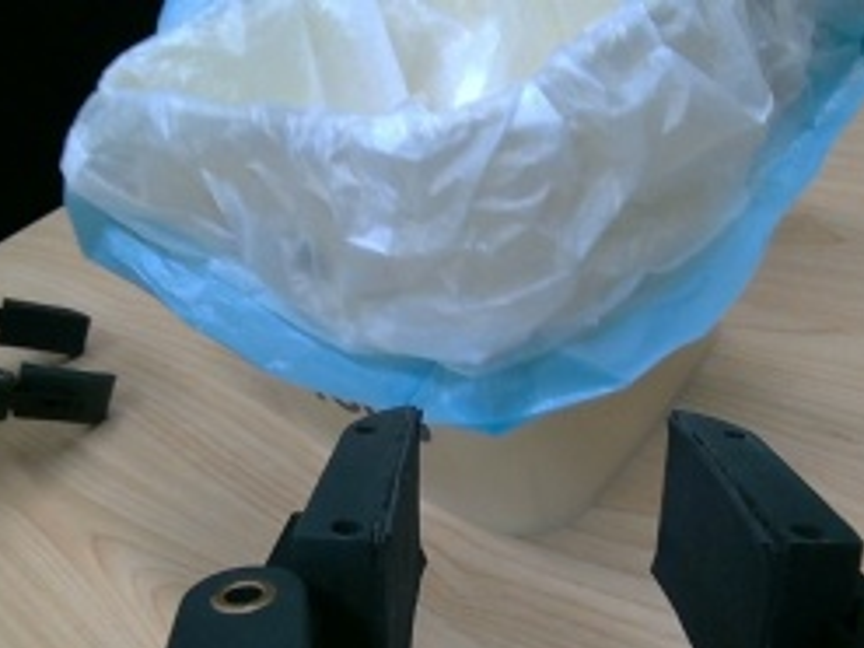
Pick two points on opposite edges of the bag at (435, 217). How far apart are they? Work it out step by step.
Actual size ~ 21.0 cm
Endpoints: (71, 217), (781, 217)
Size in the image = 781 - 71 = 710 px
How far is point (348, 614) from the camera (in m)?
0.075
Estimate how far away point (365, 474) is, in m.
0.087
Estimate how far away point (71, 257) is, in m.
0.489
